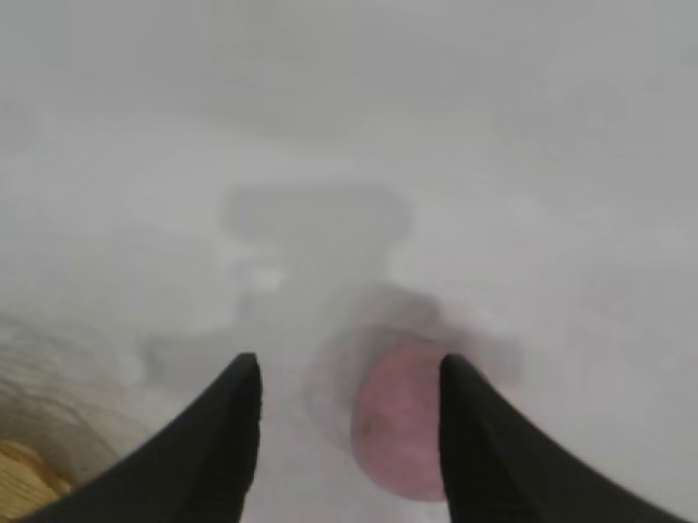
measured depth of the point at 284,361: 23.8 cm
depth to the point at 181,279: 23.7 cm
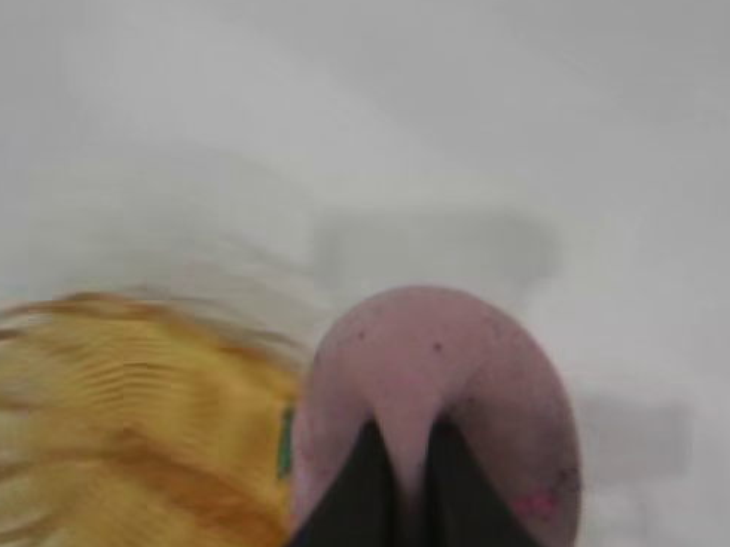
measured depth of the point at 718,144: 25.6 cm
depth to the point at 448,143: 26.9 cm
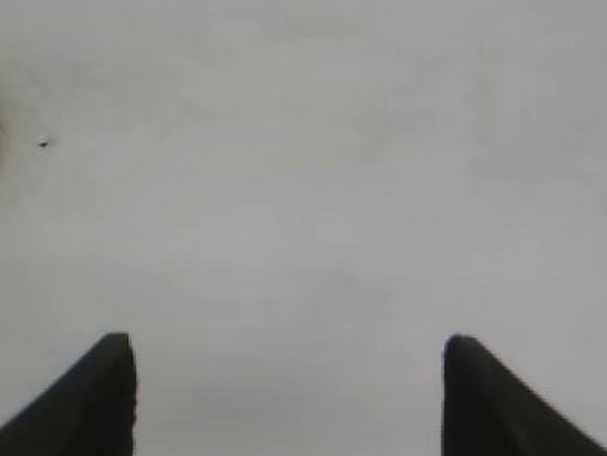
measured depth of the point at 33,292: 36.8 cm
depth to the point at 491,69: 45.0 cm
